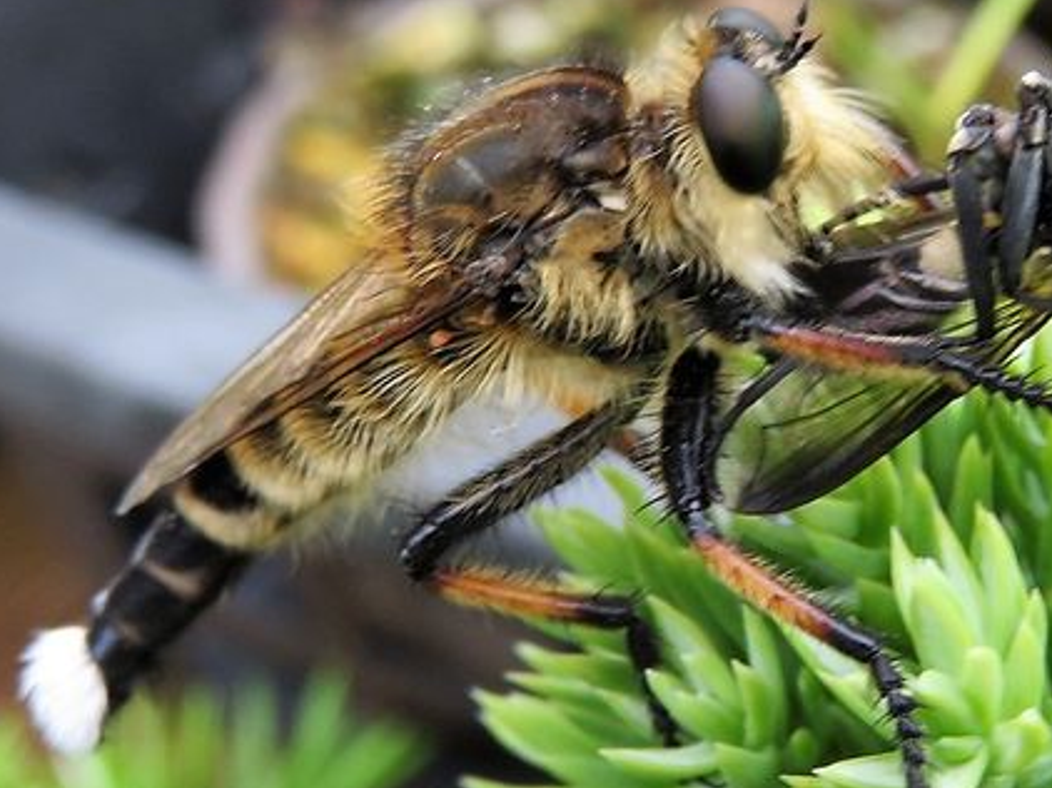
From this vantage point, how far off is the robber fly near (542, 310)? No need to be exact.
7 centimeters
